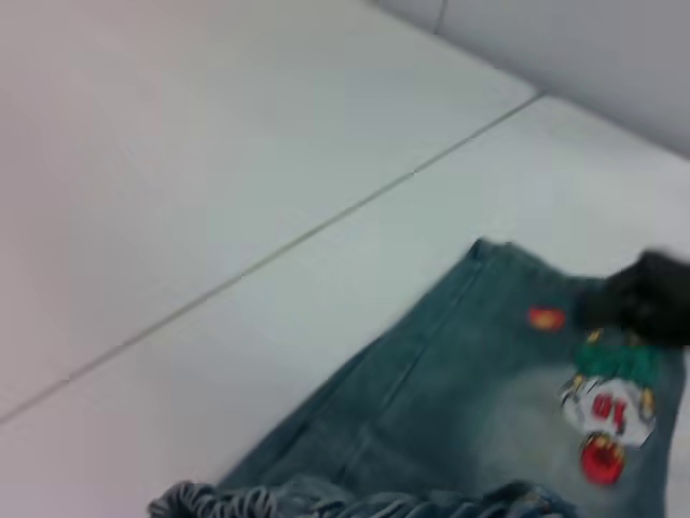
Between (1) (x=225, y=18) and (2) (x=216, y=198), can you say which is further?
(1) (x=225, y=18)

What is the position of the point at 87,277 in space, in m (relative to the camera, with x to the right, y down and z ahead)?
(-0.167, 0.010, 0.443)

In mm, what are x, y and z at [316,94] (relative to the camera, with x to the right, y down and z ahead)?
(-22, -177, 695)

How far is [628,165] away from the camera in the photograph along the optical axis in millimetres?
702

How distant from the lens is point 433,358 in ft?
1.447

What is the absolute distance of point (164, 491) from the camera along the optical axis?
0.337m

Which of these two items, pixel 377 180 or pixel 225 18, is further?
pixel 225 18

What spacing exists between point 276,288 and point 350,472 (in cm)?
15.3

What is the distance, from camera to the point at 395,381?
419 millimetres

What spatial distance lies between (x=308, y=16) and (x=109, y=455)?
0.654 metres

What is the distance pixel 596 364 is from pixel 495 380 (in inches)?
3.05

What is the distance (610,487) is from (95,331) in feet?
1.051

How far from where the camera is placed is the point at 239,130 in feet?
2.024

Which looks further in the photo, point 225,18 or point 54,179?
point 225,18

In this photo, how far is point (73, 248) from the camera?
1.512 ft

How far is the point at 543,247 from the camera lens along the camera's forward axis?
56.6cm

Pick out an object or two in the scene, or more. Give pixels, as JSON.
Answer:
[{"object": "ruffled waist", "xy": [325, 502]}]

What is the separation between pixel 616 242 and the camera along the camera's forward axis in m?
0.591
